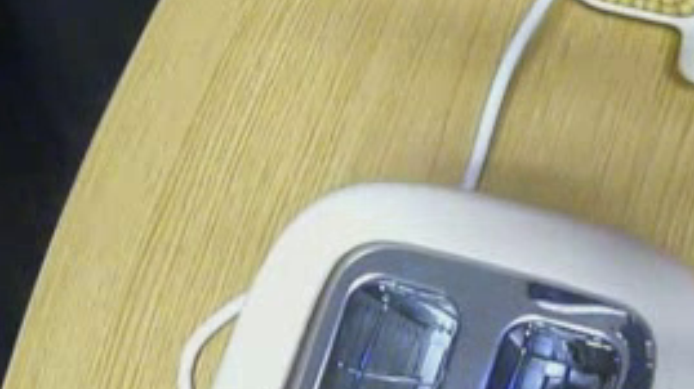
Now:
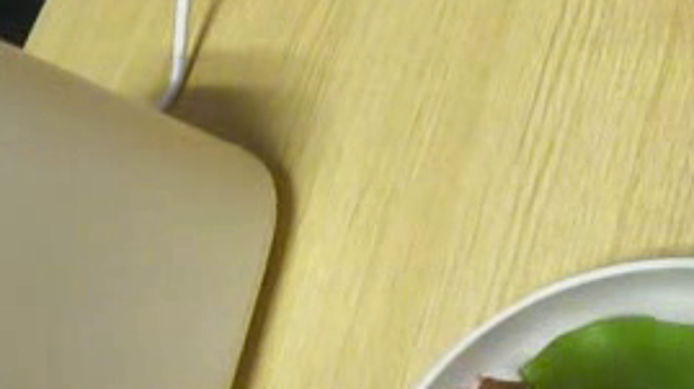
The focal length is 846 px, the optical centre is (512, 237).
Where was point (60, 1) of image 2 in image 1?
[191, 13]
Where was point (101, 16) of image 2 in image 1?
[288, 59]
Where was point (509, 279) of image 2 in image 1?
out of view
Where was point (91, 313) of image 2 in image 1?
out of view
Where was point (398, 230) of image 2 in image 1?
out of view
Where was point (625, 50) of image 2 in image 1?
out of view
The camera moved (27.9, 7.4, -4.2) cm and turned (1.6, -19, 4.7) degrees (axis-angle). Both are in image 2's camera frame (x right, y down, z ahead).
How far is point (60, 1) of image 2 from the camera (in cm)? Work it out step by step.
Same point in image 1: (191, 13)
Lens distortion: too large to triangulate
Depth by eye ≈ 51.4 cm
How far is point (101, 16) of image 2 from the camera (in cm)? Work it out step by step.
Same point in image 1: (288, 59)
Lens distortion: too large to triangulate
Depth by eye ≈ 47.6 cm
